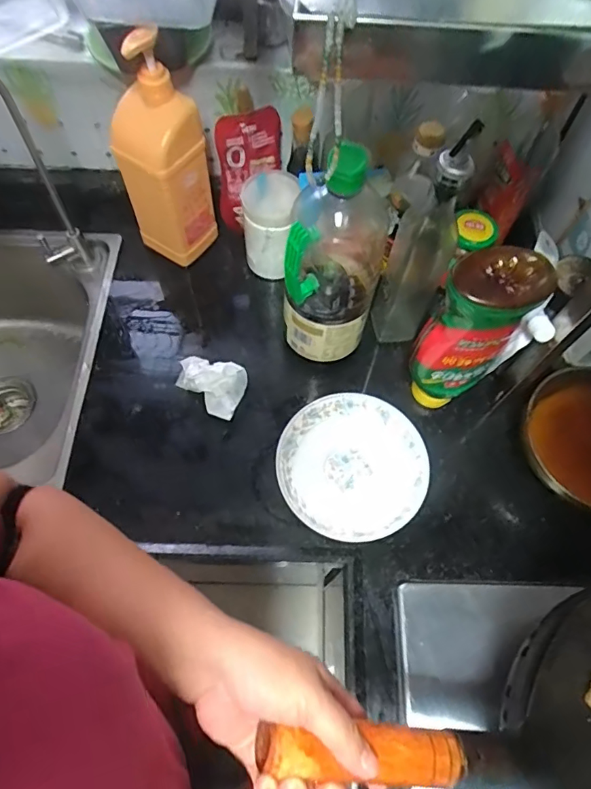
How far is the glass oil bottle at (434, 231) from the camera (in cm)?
54.6
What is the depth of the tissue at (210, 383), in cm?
62.8
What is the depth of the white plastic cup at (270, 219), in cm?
67.4
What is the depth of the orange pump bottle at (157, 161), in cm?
61.7
